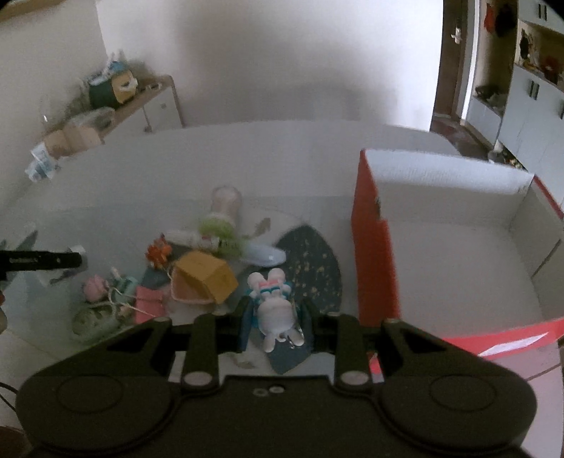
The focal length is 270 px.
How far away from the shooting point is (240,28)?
895 mm

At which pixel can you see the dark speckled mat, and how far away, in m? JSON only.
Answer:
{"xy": [312, 268], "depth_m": 0.302}

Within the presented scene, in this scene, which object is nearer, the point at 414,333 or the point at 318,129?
the point at 414,333

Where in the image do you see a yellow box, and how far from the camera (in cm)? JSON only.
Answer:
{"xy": [206, 275], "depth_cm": 24.2}

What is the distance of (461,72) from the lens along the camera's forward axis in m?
1.947

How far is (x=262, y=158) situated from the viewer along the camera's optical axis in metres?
0.477

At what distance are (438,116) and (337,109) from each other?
1963 millimetres

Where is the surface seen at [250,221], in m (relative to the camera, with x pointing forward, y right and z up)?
(0.365, -0.044, 0.011)

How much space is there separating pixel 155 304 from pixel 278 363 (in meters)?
0.154

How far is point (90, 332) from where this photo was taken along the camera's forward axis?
238 mm

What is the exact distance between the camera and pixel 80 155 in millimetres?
651

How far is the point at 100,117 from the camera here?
2.268 ft

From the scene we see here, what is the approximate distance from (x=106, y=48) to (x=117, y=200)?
112.1cm

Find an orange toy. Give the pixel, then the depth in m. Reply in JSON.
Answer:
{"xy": [158, 252], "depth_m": 0.324}

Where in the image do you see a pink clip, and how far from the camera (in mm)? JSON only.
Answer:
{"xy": [149, 307], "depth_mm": 264}

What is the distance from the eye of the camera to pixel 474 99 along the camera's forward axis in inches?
76.83

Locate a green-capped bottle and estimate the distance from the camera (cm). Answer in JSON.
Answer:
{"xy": [221, 218], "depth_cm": 31.8}

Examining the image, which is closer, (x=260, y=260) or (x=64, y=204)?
(x=260, y=260)

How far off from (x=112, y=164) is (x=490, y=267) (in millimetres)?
778

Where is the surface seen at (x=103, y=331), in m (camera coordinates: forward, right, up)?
(0.243, -0.208, -0.117)

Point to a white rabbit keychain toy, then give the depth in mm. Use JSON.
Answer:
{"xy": [276, 304], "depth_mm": 126}

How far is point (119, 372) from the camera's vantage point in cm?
5.1

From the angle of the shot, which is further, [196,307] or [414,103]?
[414,103]
